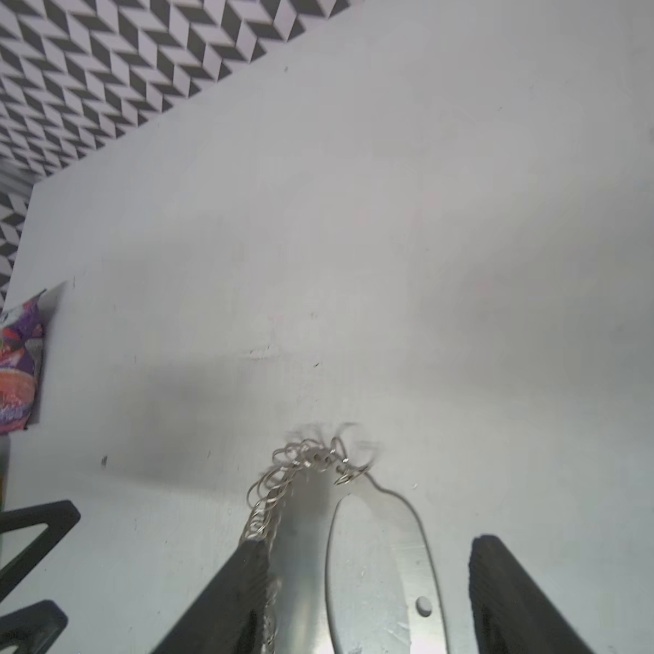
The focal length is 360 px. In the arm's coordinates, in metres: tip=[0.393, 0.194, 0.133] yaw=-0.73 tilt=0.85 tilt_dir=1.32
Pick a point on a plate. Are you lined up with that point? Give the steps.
Plate: pixel (307, 527)
Spot straight below the gripper: (453, 500)
Error right in the picture ≈ -0.092 m
Error up in the picture ≈ -0.020 m
Picture right, in the arm's axes = (cos(yaw), sin(yaw)) = (cos(-0.73), sin(-0.73)) = (0.745, -0.667)
Picture up, in the arm's axes = (-sin(yaw), cos(yaw)) = (0.667, 0.745)
Move = error right × picture right + error up × picture up = -0.092 × (0.745, -0.667) + (-0.020) × (0.667, 0.745) = (-0.082, 0.046) m
Goal = tip + move = (0.393, 0.194) + (-0.082, 0.046) = (0.311, 0.240) m
Length of the move = √((-0.082)² + 0.046²) = 0.094 m
Lined up (within 0.02 m)? 0.094 ≥ 0.02, so no
